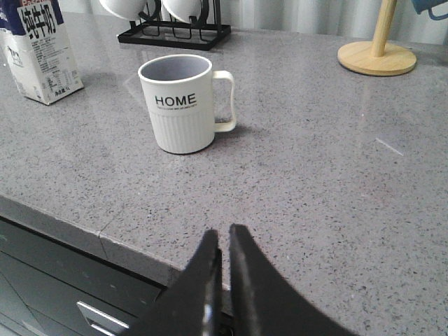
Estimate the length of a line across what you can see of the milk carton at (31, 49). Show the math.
Real span ~ 10.2 cm
Opposite edges: (6, 57), (68, 39)
Span in the image = sqrt((68 - 6)**2 + (57 - 39)**2) = 65 px
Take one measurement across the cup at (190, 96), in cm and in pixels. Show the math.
Real span ~ 11.1 cm
Opposite edges: (180, 55), (204, 147)
Span in the image = sqrt((204 - 180)**2 + (147 - 55)**2) = 95 px
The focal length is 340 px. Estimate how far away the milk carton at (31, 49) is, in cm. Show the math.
Depth = focal length * real span / span in the image = 340 * 10.2 / 65 = 53.4 cm
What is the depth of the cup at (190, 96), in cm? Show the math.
Depth = focal length * real span / span in the image = 340 * 11.1 / 95 = 39.7 cm
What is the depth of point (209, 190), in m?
0.35
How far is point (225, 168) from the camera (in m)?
0.38
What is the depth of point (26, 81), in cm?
54.1
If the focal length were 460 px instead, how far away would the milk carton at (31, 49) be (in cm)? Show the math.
Depth = focal length * real span / span in the image = 460 * 10.2 / 65 = 72.2 cm
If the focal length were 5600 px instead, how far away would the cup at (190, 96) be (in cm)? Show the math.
Depth = focal length * real span / span in the image = 5600 * 11.1 / 95 = 654.3 cm
